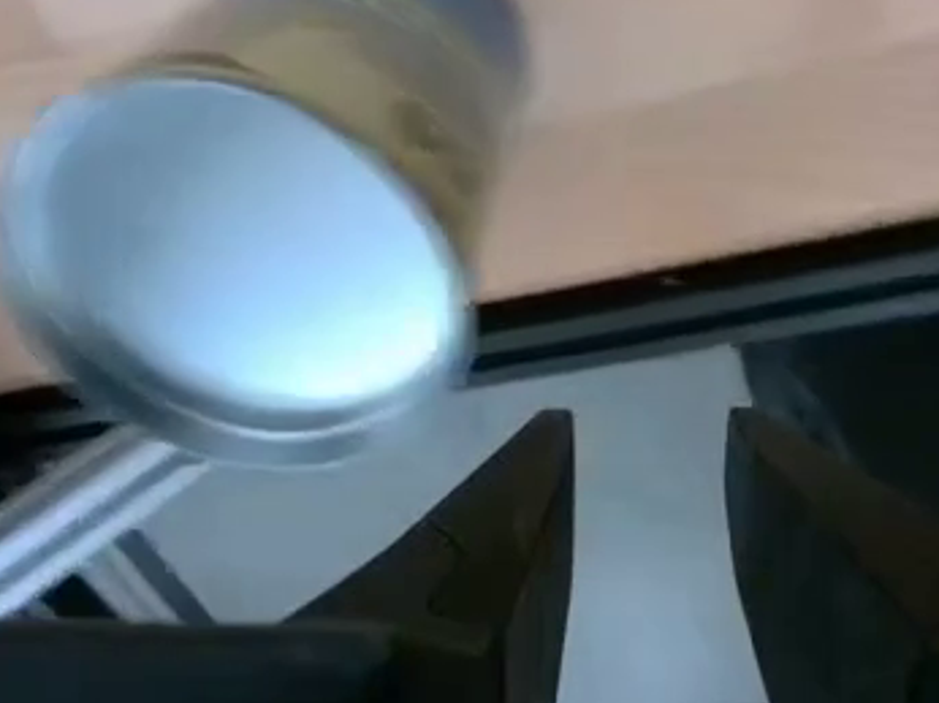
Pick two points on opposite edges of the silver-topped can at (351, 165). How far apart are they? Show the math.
True size ~ 11.7 cm
Edges: (71, 378), (521, 38)
Size in pixels = sqrt((521 - 71)**2 + (378 - 38)**2) = 564 px
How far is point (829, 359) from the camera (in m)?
0.259
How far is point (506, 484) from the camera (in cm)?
8.3
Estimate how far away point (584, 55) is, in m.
0.213
